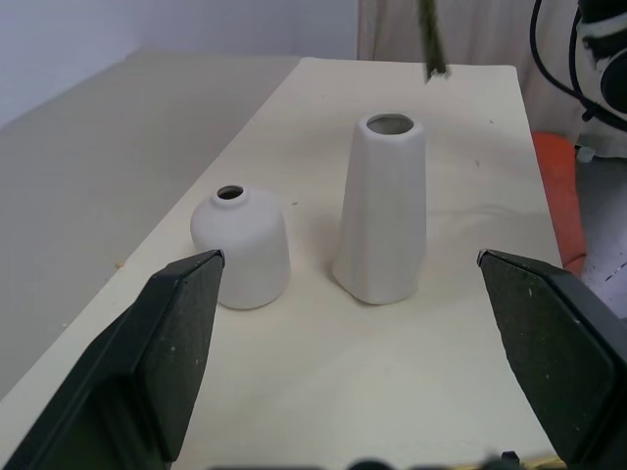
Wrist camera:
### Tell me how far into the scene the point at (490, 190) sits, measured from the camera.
40.8 cm

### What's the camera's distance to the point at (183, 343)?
7.3 cm

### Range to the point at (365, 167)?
24.3 cm

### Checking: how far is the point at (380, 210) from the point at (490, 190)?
20.9 cm

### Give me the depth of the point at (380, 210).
25.9 cm

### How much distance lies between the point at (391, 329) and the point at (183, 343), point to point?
23.7 cm

